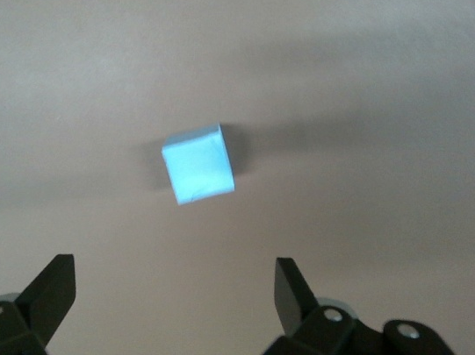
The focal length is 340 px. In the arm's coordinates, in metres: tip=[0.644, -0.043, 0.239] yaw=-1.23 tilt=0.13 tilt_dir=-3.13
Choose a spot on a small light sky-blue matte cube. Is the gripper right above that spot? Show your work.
Small light sky-blue matte cube: at (195, 155)
Where the gripper would land: (193, 175)
Offset right in the picture ≈ 0.002 m
Offset up in the picture ≈ 0.021 m
Picture right, in the arm's axes = (cos(yaw), sin(yaw)) = (cos(-1.23), sin(-1.23)) = (0.334, -0.942)
Picture up, in the arm's axes = (-sin(yaw), cos(yaw)) = (0.942, 0.334)
Move = offset right * picture right + offset up * picture up = 0.002 * (0.334, -0.942) + 0.021 * (0.942, 0.334) = (0.020, 0.005) m
Goal = tip + move = (0.644, -0.043) + (0.020, 0.005) = (0.664, -0.038) m
Distance to move = sqrt(0.020^2 + 0.005^2) = 0.021 m
Lined up (within 0.02 m)? 0.021 >= 0.02, so no
